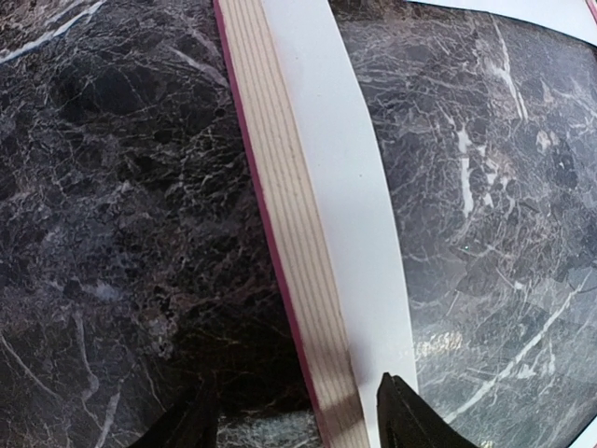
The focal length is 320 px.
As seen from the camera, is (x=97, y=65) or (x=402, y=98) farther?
(x=402, y=98)

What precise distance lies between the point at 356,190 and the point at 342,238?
0.71 inches

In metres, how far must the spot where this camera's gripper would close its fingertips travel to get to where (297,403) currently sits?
0.02

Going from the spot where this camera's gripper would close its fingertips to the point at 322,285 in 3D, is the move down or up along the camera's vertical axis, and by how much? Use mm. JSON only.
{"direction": "up", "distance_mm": 34}

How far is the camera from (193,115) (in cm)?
10.4

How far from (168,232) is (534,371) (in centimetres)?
20.2

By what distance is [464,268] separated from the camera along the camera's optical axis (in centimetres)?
12.4

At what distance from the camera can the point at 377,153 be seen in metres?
0.12

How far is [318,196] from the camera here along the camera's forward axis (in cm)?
11.1

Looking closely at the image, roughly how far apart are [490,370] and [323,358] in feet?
0.31

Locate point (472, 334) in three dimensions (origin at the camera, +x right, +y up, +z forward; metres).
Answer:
(0.083, -0.050, 0.125)

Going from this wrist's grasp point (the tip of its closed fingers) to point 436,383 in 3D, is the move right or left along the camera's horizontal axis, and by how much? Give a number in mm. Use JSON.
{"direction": "right", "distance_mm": 63}

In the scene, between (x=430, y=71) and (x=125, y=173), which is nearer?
(x=125, y=173)

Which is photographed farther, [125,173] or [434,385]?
[434,385]

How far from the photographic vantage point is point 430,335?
12.0 cm

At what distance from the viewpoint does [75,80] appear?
96 mm

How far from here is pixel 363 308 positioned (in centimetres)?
11.3

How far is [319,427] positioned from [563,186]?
0.18 metres

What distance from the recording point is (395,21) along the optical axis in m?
0.12

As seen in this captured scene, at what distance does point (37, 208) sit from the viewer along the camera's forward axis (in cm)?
9.3

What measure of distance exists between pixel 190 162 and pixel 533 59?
0.668 ft

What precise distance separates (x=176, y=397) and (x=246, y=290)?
0.162 feet

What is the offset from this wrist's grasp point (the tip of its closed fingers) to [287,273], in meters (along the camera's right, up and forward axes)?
(-0.003, 0.038, 0.012)

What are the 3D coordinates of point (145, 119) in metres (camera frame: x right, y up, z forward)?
(-0.051, 0.038, 0.101)

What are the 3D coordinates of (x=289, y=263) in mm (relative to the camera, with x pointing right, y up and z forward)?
(0, -13, 104)
